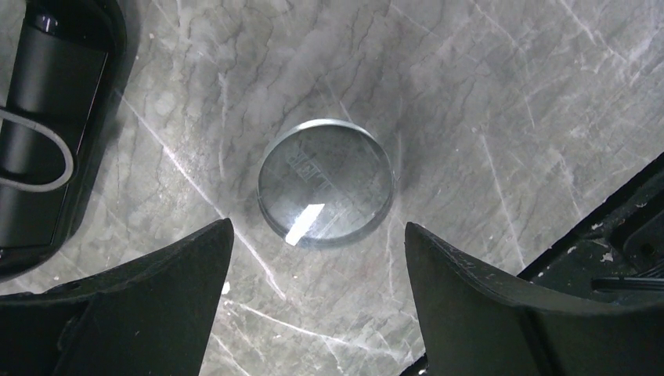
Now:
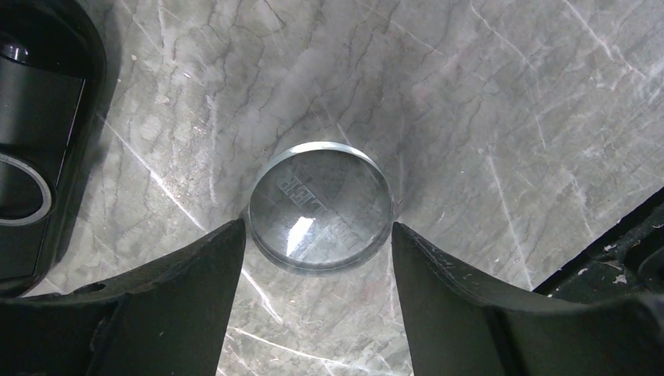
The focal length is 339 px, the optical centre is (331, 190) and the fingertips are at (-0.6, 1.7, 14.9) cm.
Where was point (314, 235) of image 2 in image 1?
[318, 210]
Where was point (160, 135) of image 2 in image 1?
[173, 110]
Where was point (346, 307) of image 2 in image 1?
[347, 283]
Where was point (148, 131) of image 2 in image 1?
[162, 106]
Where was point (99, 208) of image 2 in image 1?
[113, 182]
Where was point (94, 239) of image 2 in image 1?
[107, 212]
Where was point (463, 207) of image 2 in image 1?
[458, 185]
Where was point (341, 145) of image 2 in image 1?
[343, 122]
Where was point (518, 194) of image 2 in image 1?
[510, 173]
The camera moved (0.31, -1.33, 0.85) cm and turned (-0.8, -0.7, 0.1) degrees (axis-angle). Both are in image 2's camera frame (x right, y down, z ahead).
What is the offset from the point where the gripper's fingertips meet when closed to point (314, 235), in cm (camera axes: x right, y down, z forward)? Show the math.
Match in image 1: (318, 210)
Lens distortion: small
Corrected for the turn = (318, 210) rotated by (0.8, 0.7, -0.1) degrees = (322, 205)
Parallax in y = 205 - 235 = -30 px
Pixels from centre = 205 - 190 = 15 px
Depth = (focal length · move down - pixels from centre · move ahead) / parallax = (339 · (-1.33) - 15 · 0.85) / (-30) = (-450.87 - 12.75) / (-30) = -463.62 / (-30) = 15.5 cm
Right of the camera = (x - centre x) · depth / focal length = (314 - 331) · 15.5 / 339 = -0.8 cm
Down from the camera = (y - centre y) · depth / focal length = (235 - 190) · 15.5 / 339 = 2.1 cm
Offset = (right, down, depth) - fingertips = (-0.8, 2.1, 15.5) - (-0.6, 1.7, 14.9) = (-0.2, 0.4, 0.6) cm
Would closing now pinch that exact spot? yes
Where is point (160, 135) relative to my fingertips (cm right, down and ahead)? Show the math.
Match in image 1: (173, 110)
Lens distortion: small
Corrected for the turn = (173, 110) rotated by (0.8, 0.7, -0.1) degrees = (177, 106)
Parallax in y = 106 - 135 = -29 px
Pixels from centre = 106 - 190 = -84 px
Depth = (focal length · move down - pixels from centre · move ahead) / parallax = (339 · (-1.33) - (-84) · 0.85) / (-29) = (-450.87 - (-71.4)) / (-29) = -379.47 / (-29) = 13.1 cm
Right of the camera = (x - centre x) · depth / focal length = (160 - 331) · 13.1 / 339 = -6.6 cm
Down from the camera = (y - centre y) · depth / focal length = (135 - 190) · 13.1 / 339 = -2.1 cm
Offset = (right, down, depth) - fingertips = (-6.6, -2.1, 13.1) - (-0.6, 1.7, 14.9) = (-6.0, -3.8, -1.8) cm
Would closing now pinch that exact spot? no
